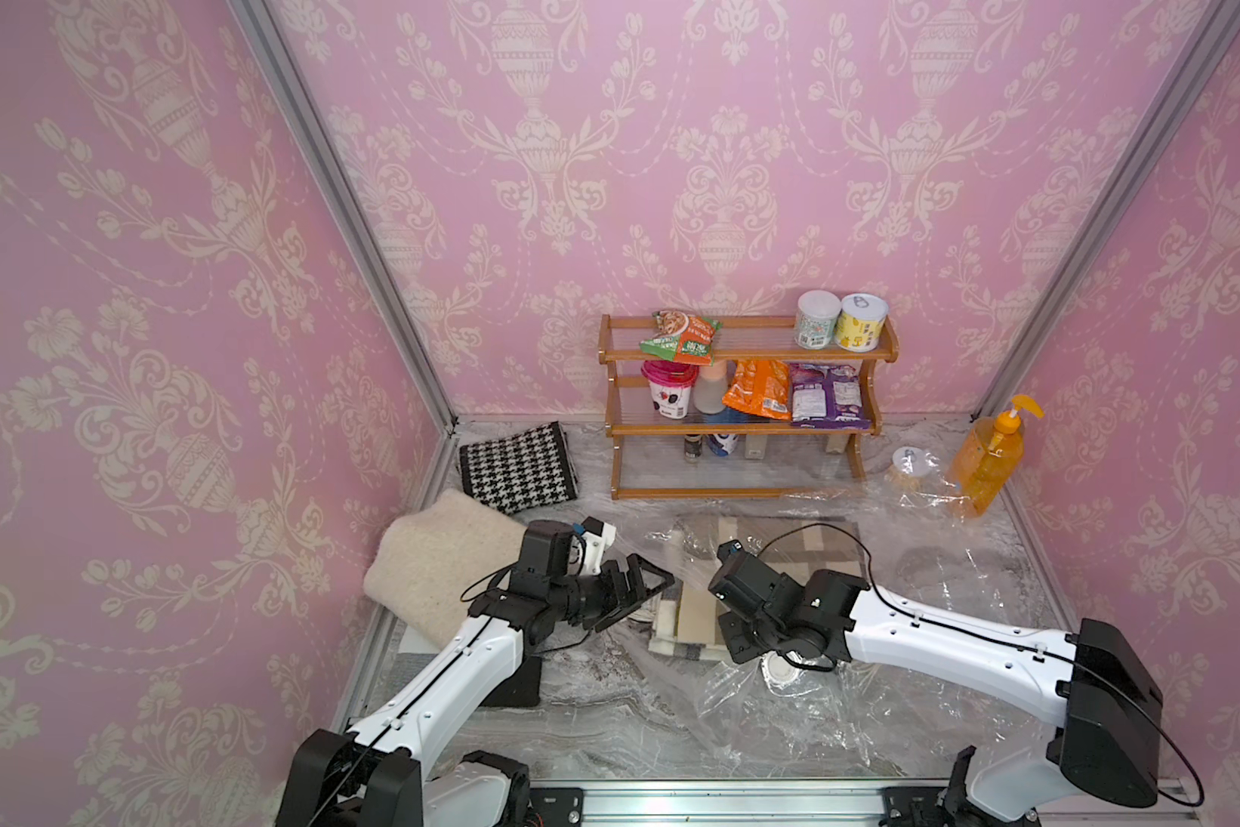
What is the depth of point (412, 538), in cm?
96.1
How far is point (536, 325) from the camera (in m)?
1.082
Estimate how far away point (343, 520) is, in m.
0.922
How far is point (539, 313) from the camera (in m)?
1.056
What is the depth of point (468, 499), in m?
1.022
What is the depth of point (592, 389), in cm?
119.4
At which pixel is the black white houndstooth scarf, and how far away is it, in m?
(528, 470), 1.086 m
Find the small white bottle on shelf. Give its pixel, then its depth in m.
(710, 382), 0.980 m
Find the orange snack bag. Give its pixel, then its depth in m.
(758, 387), 1.022 m
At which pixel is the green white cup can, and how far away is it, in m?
(815, 330), 0.899 m
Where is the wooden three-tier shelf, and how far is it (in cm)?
(669, 376), 95.2 cm
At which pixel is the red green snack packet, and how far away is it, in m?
(681, 336), 0.885 m
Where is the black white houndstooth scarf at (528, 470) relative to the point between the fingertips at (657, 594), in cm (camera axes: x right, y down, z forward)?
-26.4, -18.1, 26.8
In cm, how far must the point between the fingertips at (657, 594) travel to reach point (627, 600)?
10.0
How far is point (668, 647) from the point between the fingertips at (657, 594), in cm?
12.0
